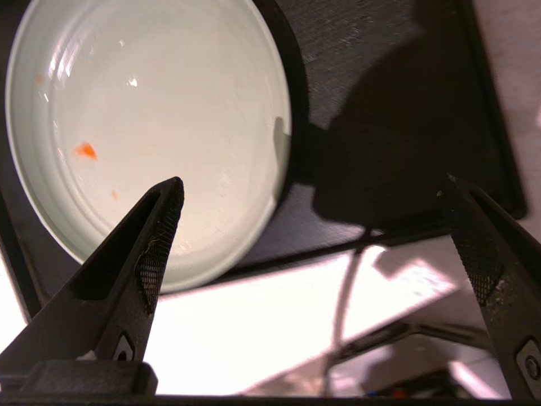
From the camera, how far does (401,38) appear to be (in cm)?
19.1

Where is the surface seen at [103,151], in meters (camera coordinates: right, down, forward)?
(-0.119, -0.036, 0.264)

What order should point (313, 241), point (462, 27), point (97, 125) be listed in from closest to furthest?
point (462, 27) < point (313, 241) < point (97, 125)

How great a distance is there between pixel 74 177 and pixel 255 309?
0.17m

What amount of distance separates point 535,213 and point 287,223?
135mm

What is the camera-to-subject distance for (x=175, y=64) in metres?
0.24

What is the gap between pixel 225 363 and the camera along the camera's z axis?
0.849 ft

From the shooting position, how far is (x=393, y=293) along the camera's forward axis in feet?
0.70

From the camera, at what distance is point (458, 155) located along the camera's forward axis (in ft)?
0.61

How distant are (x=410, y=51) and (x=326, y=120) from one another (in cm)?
5.7

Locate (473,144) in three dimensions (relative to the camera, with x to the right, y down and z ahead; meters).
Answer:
(0.105, -0.030, 0.183)

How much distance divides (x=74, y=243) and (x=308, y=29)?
0.21 metres

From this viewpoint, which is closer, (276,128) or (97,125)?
(276,128)

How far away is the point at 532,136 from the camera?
0.588 ft

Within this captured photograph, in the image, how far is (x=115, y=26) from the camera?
246 mm

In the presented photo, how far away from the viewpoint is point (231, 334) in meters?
0.25

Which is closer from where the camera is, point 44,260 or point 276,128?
point 276,128

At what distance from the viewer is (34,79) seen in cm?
25.3

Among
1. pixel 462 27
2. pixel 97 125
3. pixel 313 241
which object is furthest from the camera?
pixel 97 125

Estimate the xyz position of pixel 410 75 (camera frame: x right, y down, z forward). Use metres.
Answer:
(0.075, -0.068, 0.191)

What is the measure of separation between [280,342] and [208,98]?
0.17 metres

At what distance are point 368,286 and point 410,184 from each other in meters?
0.07
